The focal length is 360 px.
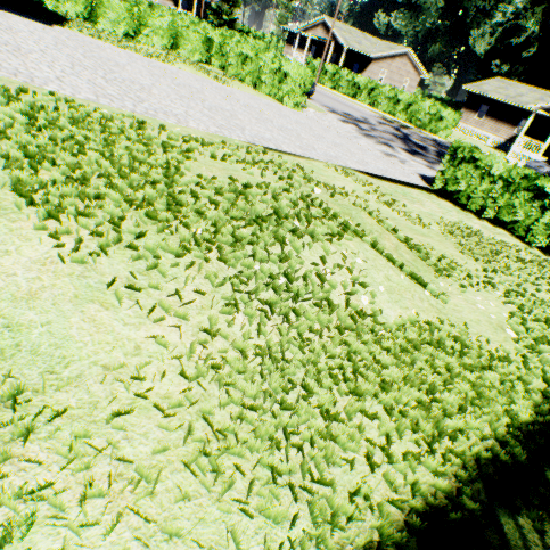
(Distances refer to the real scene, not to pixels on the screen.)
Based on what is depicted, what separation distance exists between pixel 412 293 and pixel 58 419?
3.51 metres

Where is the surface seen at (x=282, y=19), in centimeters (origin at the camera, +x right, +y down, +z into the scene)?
(177, -5261, 7636)

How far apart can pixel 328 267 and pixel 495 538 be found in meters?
2.30

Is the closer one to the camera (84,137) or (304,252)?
(304,252)

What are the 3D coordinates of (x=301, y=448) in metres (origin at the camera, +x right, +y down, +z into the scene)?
(0.15, 0.95, 1.98)

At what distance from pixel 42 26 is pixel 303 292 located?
13915 millimetres

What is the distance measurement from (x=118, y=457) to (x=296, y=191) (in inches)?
150

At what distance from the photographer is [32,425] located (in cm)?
173

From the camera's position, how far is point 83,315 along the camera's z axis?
2153 mm

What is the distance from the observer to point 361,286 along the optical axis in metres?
3.67

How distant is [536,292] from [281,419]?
7274mm

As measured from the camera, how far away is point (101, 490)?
5.08 feet

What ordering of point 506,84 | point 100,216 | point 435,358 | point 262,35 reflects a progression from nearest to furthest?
point 100,216
point 435,358
point 506,84
point 262,35

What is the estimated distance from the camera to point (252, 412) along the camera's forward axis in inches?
80.7

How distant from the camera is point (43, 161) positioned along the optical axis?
9.73 feet

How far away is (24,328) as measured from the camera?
205 centimetres

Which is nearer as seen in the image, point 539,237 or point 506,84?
point 539,237

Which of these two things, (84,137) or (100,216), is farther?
(84,137)

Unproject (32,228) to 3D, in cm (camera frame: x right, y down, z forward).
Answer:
(-152, -29, 236)

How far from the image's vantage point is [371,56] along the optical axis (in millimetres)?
45286

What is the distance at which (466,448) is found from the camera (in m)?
2.39

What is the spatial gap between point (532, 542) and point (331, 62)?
62.8m

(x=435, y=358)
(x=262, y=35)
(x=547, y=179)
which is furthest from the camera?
(x=262, y=35)
